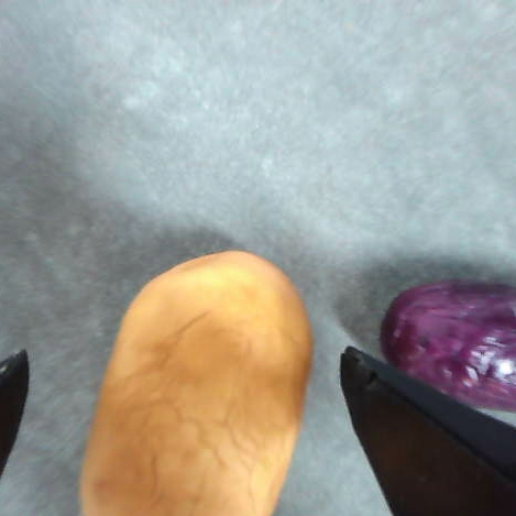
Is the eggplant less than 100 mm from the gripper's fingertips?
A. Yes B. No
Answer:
A.
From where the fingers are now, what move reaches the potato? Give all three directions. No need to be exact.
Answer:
right 4 mm, down 3 mm, back 10 mm
